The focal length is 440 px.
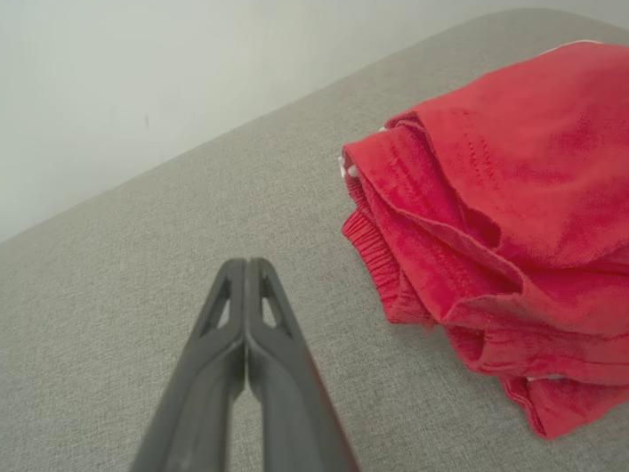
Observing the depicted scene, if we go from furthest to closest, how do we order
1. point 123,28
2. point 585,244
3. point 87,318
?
point 123,28
point 87,318
point 585,244

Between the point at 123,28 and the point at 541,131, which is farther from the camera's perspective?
the point at 123,28

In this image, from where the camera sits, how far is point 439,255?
165mm

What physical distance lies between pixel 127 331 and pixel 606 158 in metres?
0.258

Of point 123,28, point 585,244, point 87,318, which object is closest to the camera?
point 585,244

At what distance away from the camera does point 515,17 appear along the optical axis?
438mm

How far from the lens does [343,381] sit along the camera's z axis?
207 millimetres

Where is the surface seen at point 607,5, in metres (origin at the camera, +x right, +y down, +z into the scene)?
(0.396, -0.312, 0.616)

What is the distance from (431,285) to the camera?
0.159 meters

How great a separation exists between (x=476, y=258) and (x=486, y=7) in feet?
1.796

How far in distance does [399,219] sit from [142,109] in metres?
0.490

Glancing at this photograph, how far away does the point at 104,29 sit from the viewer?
48.8cm

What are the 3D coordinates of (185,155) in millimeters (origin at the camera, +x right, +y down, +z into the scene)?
(-135, -84, 439)

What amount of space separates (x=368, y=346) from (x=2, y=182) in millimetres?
604

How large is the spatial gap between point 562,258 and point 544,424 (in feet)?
0.218

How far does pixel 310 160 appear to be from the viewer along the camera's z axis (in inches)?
13.27

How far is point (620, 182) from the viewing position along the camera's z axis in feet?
0.506

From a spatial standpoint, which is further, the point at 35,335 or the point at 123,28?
the point at 123,28

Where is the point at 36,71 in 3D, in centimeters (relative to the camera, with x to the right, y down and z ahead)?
(-34.6, -20.6, 49.6)

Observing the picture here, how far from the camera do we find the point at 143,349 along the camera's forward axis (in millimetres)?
252

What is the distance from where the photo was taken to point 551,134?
16.6cm

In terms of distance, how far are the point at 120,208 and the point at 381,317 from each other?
278 mm

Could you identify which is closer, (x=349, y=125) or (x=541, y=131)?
(x=541, y=131)
